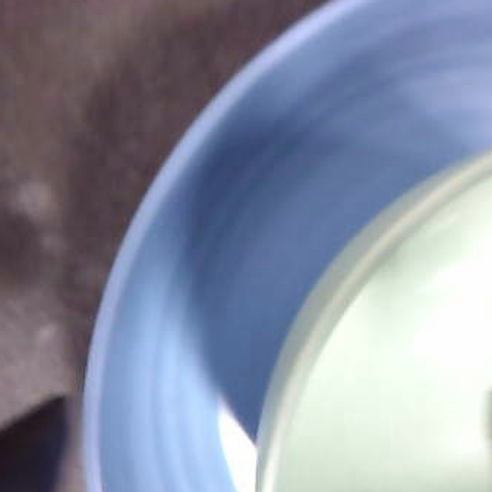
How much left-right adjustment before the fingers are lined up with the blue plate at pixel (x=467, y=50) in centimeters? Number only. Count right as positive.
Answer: 4.2
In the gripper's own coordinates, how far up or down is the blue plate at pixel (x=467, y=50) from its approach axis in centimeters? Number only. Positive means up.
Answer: 6.0
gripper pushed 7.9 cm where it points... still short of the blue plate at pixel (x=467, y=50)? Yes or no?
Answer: no
